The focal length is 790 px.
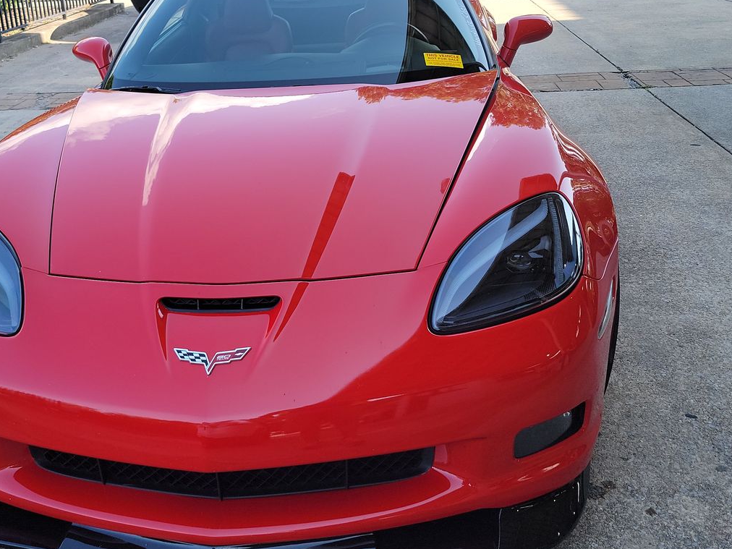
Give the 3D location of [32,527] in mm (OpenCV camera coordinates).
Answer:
(-749, 568, 1749)

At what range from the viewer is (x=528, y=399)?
1.68 metres

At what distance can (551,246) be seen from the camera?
6.13 feet

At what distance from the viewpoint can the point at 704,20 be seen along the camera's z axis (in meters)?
9.04

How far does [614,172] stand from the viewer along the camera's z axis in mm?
4549

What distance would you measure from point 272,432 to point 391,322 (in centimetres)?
33

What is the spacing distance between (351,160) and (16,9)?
1015 cm

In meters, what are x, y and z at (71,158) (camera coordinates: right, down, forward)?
(-0.84, -0.33, 2.16)

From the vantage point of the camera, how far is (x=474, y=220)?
1856mm

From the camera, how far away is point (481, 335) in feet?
5.48

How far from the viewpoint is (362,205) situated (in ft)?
6.21

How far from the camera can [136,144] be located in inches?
87.5

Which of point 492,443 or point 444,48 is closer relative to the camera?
point 492,443

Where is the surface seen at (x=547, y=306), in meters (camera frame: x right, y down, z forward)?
(0.39, 0.07, 1.75)

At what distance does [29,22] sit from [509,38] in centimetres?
964

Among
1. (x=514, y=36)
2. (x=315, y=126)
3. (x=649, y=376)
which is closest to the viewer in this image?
(x=315, y=126)

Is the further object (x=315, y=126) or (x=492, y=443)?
(x=315, y=126)

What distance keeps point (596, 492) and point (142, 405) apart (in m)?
1.25

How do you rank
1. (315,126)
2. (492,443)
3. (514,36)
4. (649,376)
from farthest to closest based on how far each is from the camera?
(514,36) > (649,376) > (315,126) > (492,443)

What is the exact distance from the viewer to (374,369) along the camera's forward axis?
5.25 ft

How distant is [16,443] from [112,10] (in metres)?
12.7

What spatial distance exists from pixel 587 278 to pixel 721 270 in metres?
1.83
